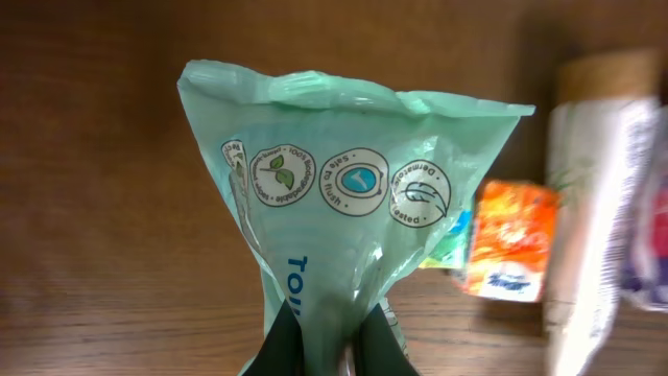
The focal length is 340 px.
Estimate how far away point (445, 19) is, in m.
0.22
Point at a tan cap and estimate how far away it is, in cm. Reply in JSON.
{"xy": [616, 74], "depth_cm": 18.9}
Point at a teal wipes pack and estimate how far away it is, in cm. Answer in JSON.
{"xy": [349, 162], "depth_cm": 8.3}
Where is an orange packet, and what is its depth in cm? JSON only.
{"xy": [516, 213], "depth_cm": 21.3}
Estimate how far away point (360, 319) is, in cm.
7.5
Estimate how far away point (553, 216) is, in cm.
21.0
